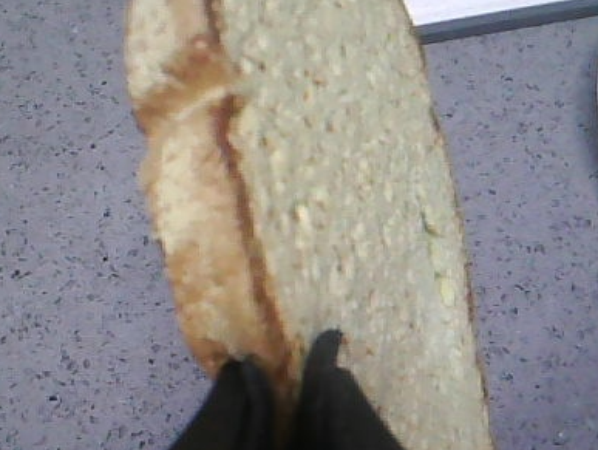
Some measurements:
What's the distance to the point at 472,427 from the camera position in millimeters?
Answer:
Along the camera's viewing axis, the point at 472,427 is 175 millimeters out.
Depth to the point at 192,296, please. Answer in millimeters.
Answer:
Relative to the camera, the point at 192,296 sits at a depth of 116 millimeters.
Roughly how far is the point at 414,398 from the point at 472,427 in the actual scene in millimeters?
Answer:
The 3D distance between the point at 414,398 and the point at 472,427 comes to 30 millimeters.
Tell me the distance from the viewpoint to the point at 87,62. Answer in millimeters.
Answer:
From the viewpoint of this photo, the point at 87,62 is 333 millimeters away.
What's the as-the-crow-flies distance from the point at 39,76 to the point at 192,296 in millimeters?
Answer:
The point at 39,76 and the point at 192,296 sit about 245 millimeters from each other.
What's the as-the-crow-flies distance from the point at 563,419 to the point at 87,62 in millimeters?
Answer:
A string stretched from the point at 563,419 to the point at 87,62 would measure 241 millimeters.
Is the point at 414,398 nearer to the point the photo was taken from than the point at 223,127? Yes or no?
Answer:
No.
Which is farther from the spot the photo was taken from, the point at 563,419 or the point at 39,76?
Answer:
Between the point at 563,419 and the point at 39,76, the more distant from the lens is the point at 39,76.
